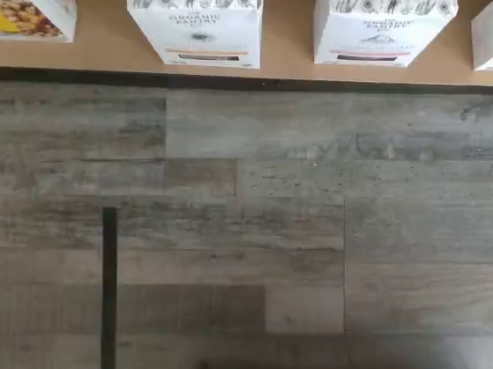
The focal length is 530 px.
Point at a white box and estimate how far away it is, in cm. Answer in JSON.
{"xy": [197, 8], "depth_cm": 49.0}
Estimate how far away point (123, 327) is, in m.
0.71
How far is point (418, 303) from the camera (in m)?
0.73
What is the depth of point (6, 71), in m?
0.73
